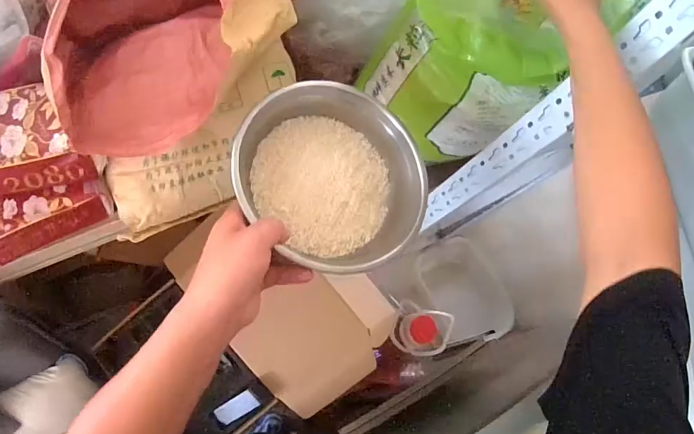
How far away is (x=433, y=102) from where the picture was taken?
2.324 feet

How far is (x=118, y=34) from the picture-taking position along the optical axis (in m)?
0.481

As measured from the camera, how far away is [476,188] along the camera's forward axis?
674mm

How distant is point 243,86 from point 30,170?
32.2 cm

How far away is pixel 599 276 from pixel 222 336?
309 millimetres

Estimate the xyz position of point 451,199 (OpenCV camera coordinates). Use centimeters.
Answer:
(17.6, -3.1, 71.9)

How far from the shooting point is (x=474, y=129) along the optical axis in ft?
2.105

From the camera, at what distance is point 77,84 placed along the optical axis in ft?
1.556

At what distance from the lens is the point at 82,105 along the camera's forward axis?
0.478 m

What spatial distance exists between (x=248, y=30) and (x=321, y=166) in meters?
0.177

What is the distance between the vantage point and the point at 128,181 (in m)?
0.555

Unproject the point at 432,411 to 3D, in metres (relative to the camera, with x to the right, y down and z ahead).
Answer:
(0.200, 0.415, 0.877)

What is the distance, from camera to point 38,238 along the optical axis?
20.50 inches

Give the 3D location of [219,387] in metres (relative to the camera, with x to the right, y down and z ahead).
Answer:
(-0.274, 0.376, 0.883)

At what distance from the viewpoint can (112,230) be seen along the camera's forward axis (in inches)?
23.40
